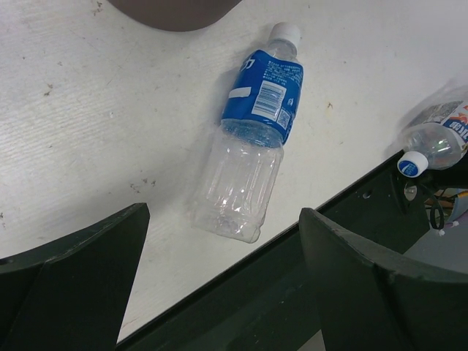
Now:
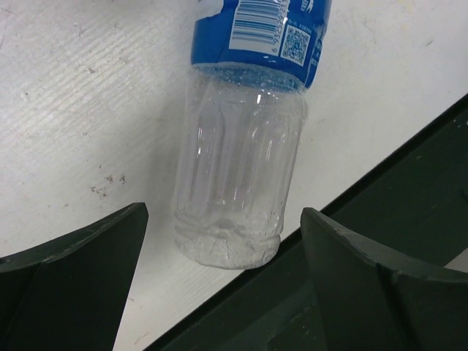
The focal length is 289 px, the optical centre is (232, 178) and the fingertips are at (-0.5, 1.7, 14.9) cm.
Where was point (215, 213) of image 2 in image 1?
[228, 200]
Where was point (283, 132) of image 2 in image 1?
[271, 162]
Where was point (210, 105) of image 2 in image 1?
[232, 141]
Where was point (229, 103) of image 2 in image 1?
[245, 142]
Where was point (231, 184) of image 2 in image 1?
[241, 184]
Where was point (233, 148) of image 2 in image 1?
[245, 164]
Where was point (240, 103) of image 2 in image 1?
[250, 143]
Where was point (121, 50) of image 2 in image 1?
[176, 103]
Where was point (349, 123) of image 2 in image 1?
[297, 179]
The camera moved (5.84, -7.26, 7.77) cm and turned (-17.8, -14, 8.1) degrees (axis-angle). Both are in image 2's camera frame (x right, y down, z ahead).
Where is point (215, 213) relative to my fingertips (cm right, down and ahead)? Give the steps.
Match in image 1: (228, 200)
Lens distortion: small
Without the rotation = (228, 200) rotated by (17.8, 14, -8.1) degrees = (298, 103)
Shift in y = 103 - 213 = -110 px
Pixels from centre = 103 - 178 = -75 px
Depth = (focal length × move down - pixels from centre × move ahead) / shift = (289 × (-7.26) - (-75) × 7.77) / (-110) = (-2098.14 - (-582.75)) / (-110) = -1515.39 / (-110) = 13.8 cm
Right of the camera = (x - centre x) × depth / focal length = (215 - 232) × 13.8 / 289 = -0.8 cm
Down from the camera = (y - centre y) × depth / focal length = (213 - 178) × 13.8 / 289 = 1.7 cm
Offset = (right, down, depth) - fingertips = (-0.8, 1.7, 13.8) - (-0.5, 1.7, 14.9) = (-0.3, 0.0, -1.1) cm
Between the fingers? yes
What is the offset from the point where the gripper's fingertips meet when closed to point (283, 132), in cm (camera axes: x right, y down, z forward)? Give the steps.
Match in image 1: (271, 162)
Lens distortion: small
Without the rotation = (271, 162) rotated by (17.8, 14, -8.1) degrees = (343, 51)
Shift in y = 51 - 132 = -81 px
Pixels from centre = 51 - 178 = -127 px
Depth = (focal length × move down - pixels from centre × move ahead) / shift = (289 × (-7.26) - (-127) × 7.77) / (-81) = (-2098.14 - (-986.79)) / (-81) = -1111.35 / (-81) = 13.7 cm
Right of the camera = (x - centre x) × depth / focal length = (283 - 232) × 13.7 / 289 = 2.4 cm
Down from the camera = (y - centre y) × depth / focal length = (132 - 178) × 13.7 / 289 = -2.2 cm
Offset = (right, down, depth) - fingertips = (2.4, -2.2, 13.7) - (-0.5, 1.7, 14.9) = (2.9, -3.9, -1.2) cm
Between the fingers? no
